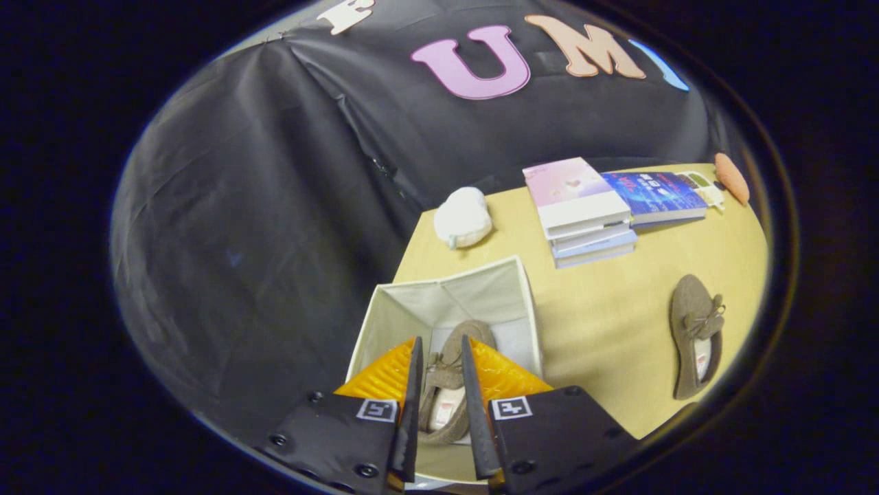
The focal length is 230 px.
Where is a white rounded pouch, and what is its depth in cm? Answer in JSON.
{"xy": [463, 218], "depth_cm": 47.0}
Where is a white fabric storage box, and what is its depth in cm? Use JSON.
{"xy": [481, 293], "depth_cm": 27.6}
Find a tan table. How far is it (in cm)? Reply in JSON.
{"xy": [618, 309], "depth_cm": 27.4}
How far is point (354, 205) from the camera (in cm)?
64.8
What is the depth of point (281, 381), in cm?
35.2
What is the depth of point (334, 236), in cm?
57.0
